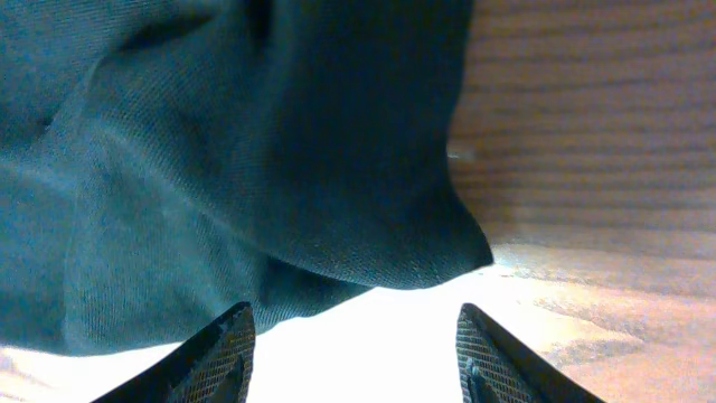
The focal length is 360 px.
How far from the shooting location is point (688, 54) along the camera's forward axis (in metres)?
0.076

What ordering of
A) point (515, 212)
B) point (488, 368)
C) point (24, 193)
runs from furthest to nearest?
point (24, 193)
point (515, 212)
point (488, 368)

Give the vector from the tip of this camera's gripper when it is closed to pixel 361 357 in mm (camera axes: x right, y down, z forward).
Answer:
(3, 23, 38)

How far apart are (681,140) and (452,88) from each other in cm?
5.4

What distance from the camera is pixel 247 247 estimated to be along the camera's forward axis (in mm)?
114

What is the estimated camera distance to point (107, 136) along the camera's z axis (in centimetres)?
9.9

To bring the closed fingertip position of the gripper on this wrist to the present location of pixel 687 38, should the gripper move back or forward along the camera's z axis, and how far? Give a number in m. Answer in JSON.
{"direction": "back", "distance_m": 0.020}

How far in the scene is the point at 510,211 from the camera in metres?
0.098

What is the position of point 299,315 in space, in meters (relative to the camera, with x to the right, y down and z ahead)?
(-0.019, 0.039, 0.121)

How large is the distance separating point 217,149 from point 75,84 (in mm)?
51

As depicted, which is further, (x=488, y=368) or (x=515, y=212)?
(x=515, y=212)

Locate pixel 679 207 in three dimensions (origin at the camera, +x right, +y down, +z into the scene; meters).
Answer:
(0.081, 0.002, 0.090)

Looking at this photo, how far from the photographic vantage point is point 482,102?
0.088 meters

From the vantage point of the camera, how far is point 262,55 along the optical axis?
0.296 feet

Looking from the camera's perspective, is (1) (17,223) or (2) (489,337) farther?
(1) (17,223)

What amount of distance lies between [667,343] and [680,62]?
0.266 feet

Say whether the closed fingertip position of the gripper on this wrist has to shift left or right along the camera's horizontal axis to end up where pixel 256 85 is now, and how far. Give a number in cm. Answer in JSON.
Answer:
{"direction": "left", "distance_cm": 2.5}

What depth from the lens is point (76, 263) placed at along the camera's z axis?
131 millimetres

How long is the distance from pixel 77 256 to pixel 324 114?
0.357 feet

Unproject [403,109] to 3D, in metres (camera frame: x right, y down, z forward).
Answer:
(0.012, -0.023, 0.091)

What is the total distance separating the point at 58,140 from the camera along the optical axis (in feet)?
0.368

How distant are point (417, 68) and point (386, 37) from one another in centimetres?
1.0

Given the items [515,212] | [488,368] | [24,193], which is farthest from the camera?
[24,193]

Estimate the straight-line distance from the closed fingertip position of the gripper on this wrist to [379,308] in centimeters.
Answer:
2.8

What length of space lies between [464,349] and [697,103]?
3.01 inches

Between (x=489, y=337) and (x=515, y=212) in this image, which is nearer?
(x=489, y=337)

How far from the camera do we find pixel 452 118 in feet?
0.299
